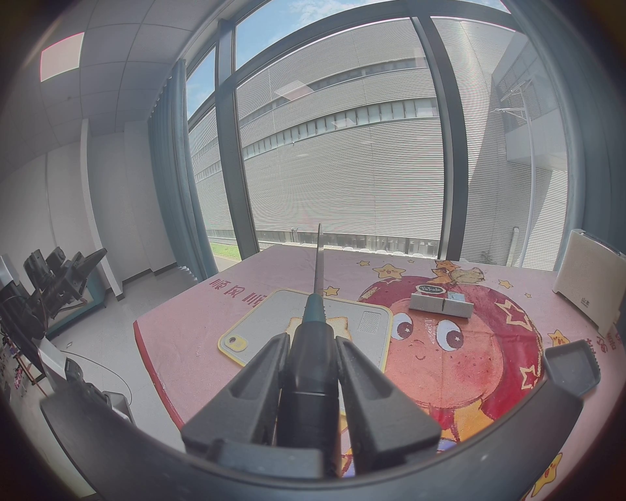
Is the point at x=262, y=311 further away from the camera than the point at x=250, y=198? no
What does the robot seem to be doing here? It seems to be holding a thin, pointed tool upright between its gripper fingers over a table.
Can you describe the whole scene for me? A black gripper holds a slim pointed tool above a table with a pink cartoon-print cover, where a pale board with a yellowish edge, a small whitish block-like item and a dark tray are resting. Large windows behind the table look out on a grey building with horizontal lines. To the left are a bluish-grey curtain, pale walls and some black equipment.
Depth of the spot at x=438, y=302 from the viewer (inches)? Number only. 9.7
How much distance separates the camera from the point at x=287, y=265 (inches)? Number only. 20.4
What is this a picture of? It is a wide-angle view of a black gripper holding a pointed tool over a colourful cartoon-covered table beside large windows.
